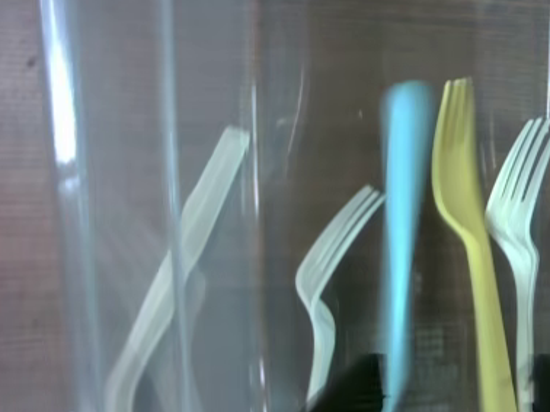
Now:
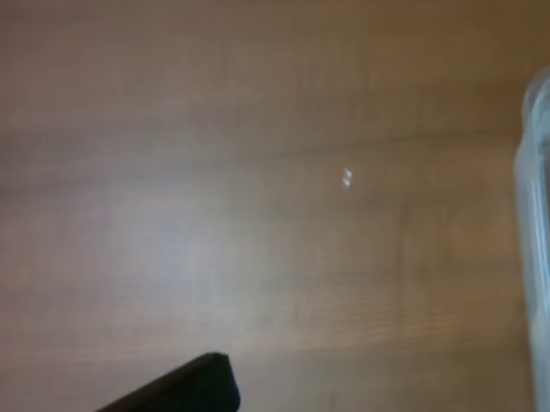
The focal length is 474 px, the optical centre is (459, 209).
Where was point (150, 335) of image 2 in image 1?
out of view
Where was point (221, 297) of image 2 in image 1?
out of view
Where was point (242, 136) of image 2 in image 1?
out of view
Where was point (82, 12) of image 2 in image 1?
out of view
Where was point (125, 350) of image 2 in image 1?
out of view
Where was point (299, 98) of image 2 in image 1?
out of view
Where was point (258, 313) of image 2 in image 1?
out of view
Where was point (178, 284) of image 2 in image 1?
out of view
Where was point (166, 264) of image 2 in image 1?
out of view
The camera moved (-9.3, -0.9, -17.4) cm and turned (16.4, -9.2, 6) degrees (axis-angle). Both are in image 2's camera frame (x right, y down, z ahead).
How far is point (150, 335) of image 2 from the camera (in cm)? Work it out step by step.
Match in image 1: out of view, so can't triangulate
Depth ~ 33.9 cm
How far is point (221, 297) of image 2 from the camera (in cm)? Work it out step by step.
Match in image 1: out of view, so can't triangulate
Depth ~ 34.5 cm
